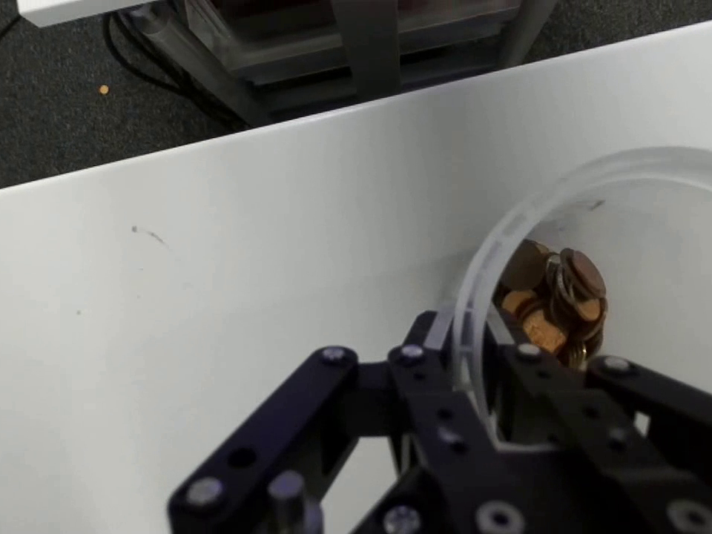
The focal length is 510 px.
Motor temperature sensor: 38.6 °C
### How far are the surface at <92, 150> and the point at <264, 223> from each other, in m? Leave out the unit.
1.20

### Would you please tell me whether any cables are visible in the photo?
Yes, black cables are visible near the top left.

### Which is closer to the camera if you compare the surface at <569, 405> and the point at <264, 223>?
surface at <569, 405>

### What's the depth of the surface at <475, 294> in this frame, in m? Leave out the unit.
0.16

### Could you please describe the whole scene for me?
A black gripper is at the edge of a clear, round container that holds a pile of coins, mostly copper-coloured. The container is on a white surface with a few small marks. Beyond the edge of that surface are a dark floor, grey metal supports and some black cables.

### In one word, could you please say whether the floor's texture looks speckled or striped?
Speckled

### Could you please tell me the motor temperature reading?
It is 38.6 °C.

